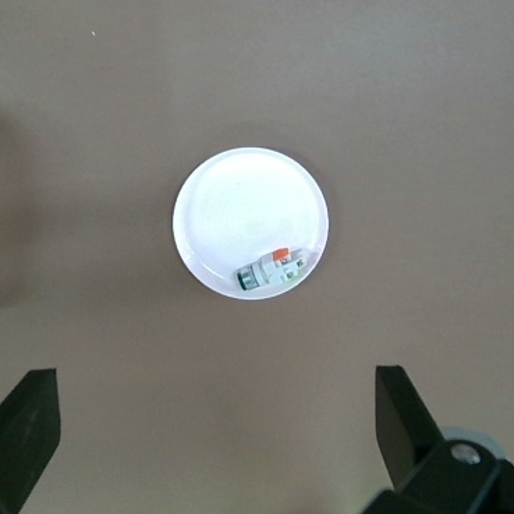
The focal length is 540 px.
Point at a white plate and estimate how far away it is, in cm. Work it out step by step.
Pixel: (247, 204)
Edge pixels: (173, 223), (328, 223)
Apparent size = 328 - 173 = 155 px
Real size ≈ 18.4 cm
Depth = focal length × real size / apparent size = 540 × 18.4 / 155 = 64.1 cm
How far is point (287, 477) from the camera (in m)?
0.703
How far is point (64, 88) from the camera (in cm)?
64.3
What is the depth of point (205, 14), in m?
0.627
